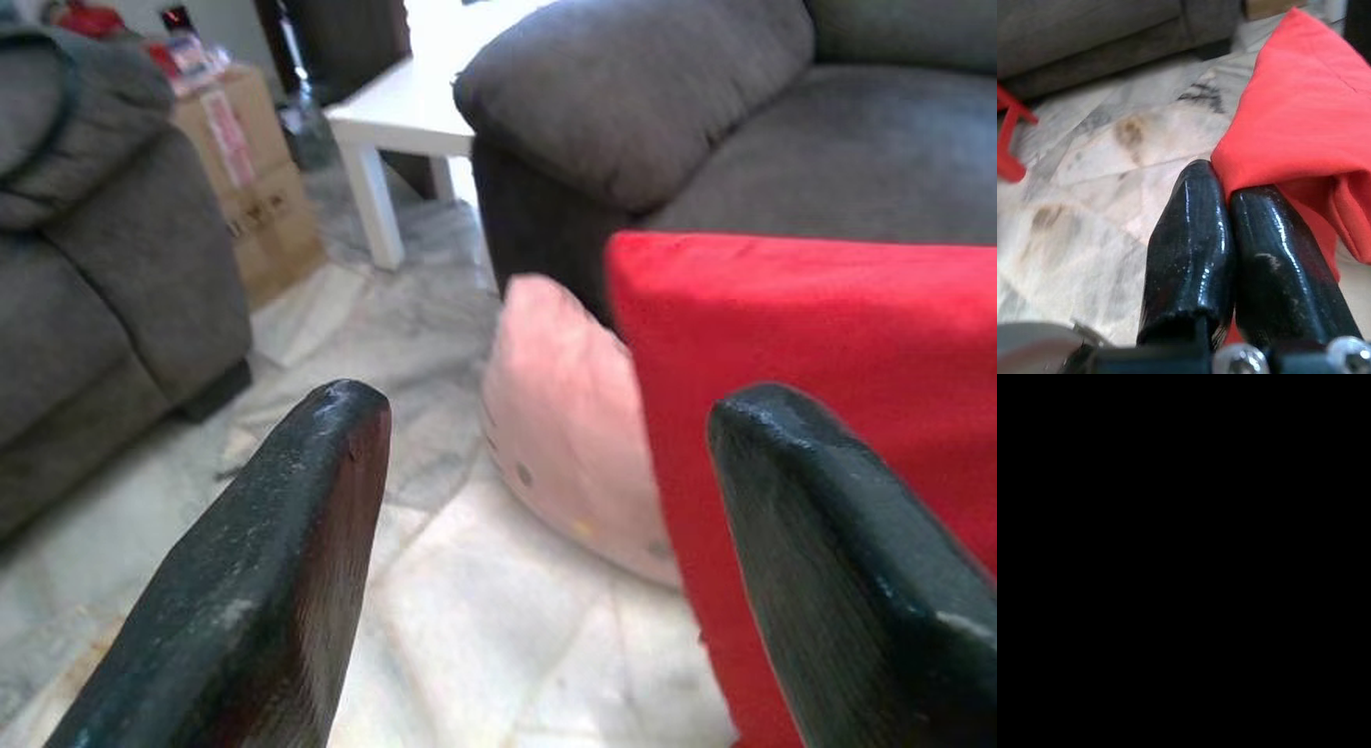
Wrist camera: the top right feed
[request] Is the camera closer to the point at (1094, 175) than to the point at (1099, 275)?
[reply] Nope.
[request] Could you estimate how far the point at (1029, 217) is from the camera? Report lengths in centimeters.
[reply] It's roughly 103 cm from the lens.
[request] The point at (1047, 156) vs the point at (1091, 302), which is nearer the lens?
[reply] The point at (1091, 302) is closest.
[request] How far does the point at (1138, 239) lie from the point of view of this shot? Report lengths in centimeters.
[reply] About 88 cm from the camera.
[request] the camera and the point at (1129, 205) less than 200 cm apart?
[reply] Yep.
